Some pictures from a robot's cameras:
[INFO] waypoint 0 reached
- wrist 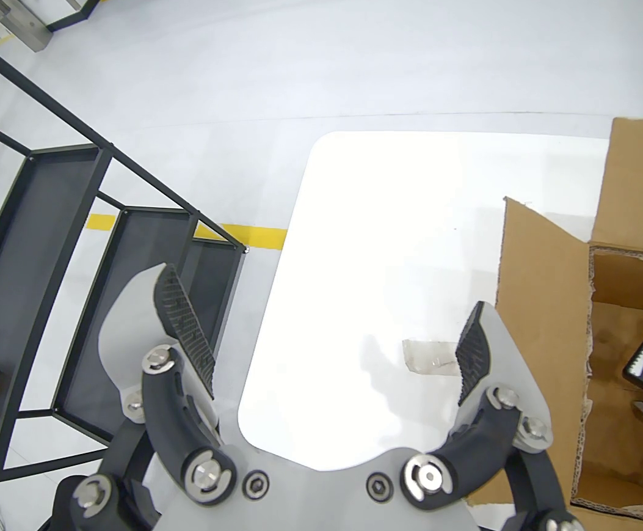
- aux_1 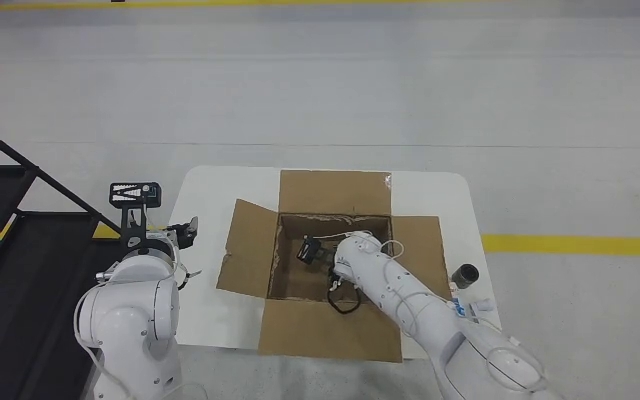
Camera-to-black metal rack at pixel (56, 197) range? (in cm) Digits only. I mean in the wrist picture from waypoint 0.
70.6
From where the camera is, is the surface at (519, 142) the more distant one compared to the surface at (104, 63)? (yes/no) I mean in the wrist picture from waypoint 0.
No
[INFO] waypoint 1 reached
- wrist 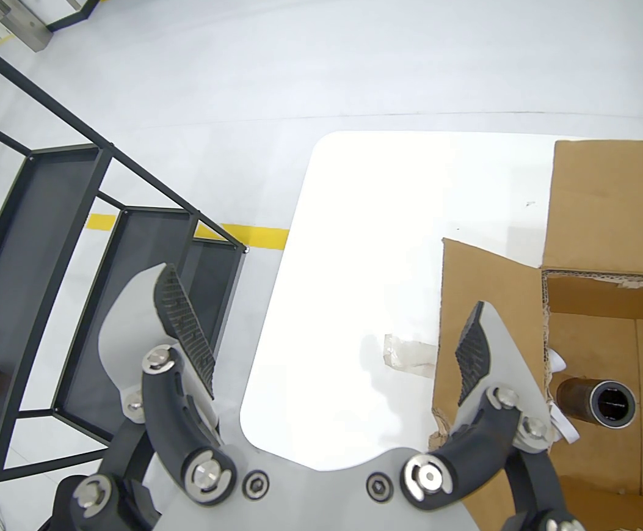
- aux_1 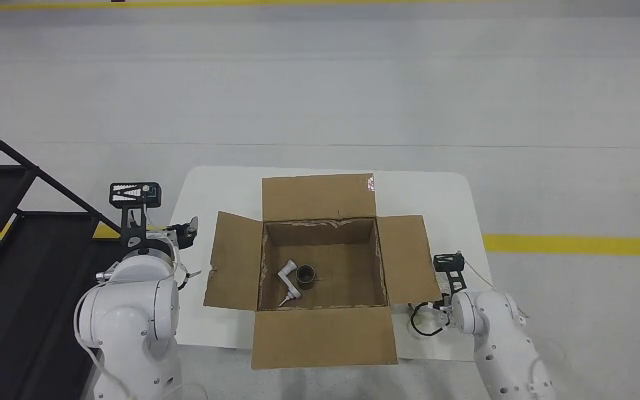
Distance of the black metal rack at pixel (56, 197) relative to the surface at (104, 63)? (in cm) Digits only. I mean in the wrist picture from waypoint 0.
229.7
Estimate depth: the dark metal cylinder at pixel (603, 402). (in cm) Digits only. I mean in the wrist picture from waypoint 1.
30.7
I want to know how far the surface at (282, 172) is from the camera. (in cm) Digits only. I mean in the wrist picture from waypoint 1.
136.5
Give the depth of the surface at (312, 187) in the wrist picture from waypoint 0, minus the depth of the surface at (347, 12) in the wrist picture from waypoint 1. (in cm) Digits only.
-105.2
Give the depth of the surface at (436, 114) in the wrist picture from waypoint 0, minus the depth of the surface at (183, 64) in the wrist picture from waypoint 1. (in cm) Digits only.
-55.3
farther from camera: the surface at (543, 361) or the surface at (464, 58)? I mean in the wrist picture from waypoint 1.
surface at (464, 58)
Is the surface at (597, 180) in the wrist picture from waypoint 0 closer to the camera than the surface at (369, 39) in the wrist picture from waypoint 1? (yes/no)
Yes
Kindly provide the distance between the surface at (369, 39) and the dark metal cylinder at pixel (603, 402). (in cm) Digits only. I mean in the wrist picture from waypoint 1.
177.6
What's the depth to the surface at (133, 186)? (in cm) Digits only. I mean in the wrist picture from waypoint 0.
163.5
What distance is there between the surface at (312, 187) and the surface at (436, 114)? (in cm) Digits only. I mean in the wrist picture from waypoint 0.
101.4
